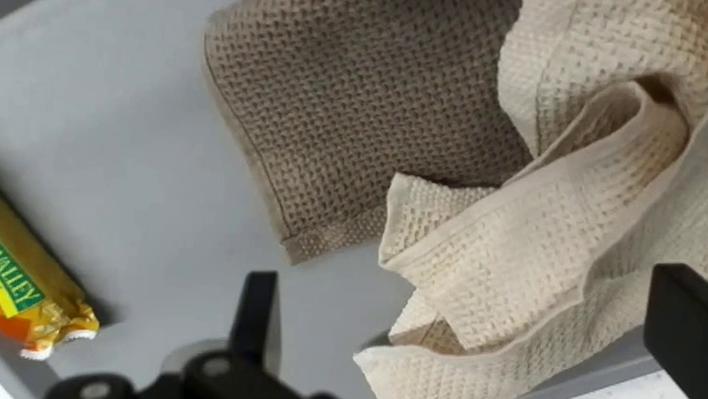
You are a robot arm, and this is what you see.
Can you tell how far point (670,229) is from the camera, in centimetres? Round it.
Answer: 26cm
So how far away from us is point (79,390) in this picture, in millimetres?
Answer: 105mm
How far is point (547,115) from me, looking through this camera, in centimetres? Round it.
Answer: 26cm
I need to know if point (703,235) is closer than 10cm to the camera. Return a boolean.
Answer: false
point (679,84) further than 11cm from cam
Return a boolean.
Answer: true
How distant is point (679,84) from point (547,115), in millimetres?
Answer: 48mm
